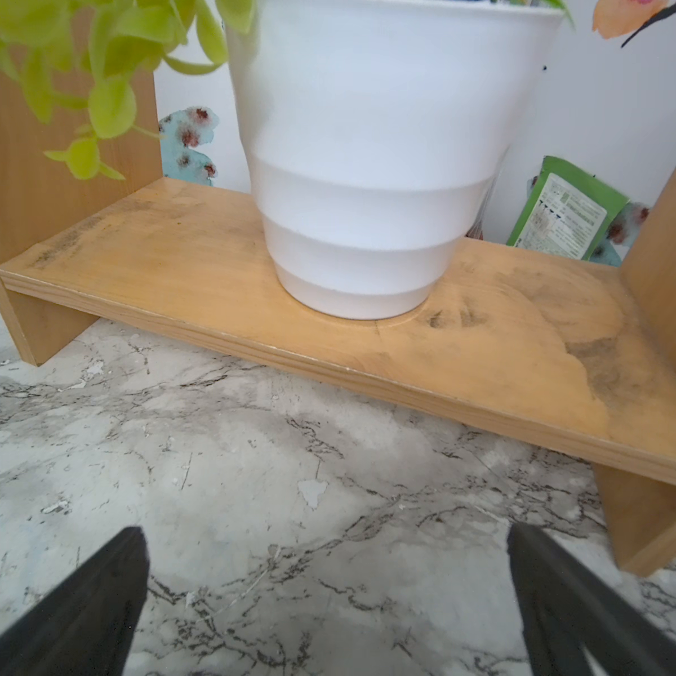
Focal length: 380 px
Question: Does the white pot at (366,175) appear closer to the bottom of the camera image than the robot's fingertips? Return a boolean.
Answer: false

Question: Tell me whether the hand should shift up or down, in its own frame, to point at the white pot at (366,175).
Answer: up

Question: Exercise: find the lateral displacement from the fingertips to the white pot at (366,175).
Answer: right: 0.6 inches

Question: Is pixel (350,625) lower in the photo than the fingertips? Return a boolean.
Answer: true

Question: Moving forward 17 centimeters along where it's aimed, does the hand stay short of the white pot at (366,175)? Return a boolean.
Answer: false

